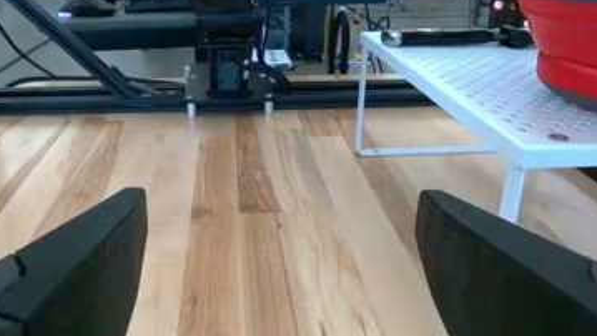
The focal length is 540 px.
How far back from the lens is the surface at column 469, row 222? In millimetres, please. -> Approximately 93 mm
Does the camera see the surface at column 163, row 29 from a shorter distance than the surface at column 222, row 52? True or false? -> False
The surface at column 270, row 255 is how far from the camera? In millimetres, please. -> Approximately 434 mm
